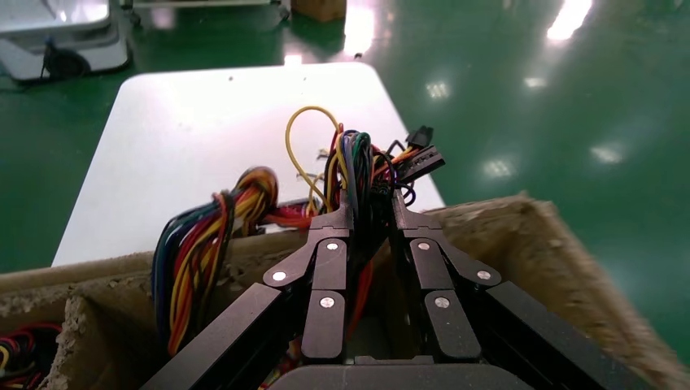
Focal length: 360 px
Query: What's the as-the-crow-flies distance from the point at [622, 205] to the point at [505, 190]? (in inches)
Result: Straight line: 20.3 in.
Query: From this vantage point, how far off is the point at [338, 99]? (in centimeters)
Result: The camera is 77.5 cm from the point at [338, 99].
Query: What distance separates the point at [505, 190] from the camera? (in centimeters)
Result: 161.9 cm, roughly.
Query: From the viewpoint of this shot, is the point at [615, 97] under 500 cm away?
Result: Yep
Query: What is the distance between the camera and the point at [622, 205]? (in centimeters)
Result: Depth: 158.0 cm.
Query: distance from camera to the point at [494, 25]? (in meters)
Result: Depth: 2.827 m.
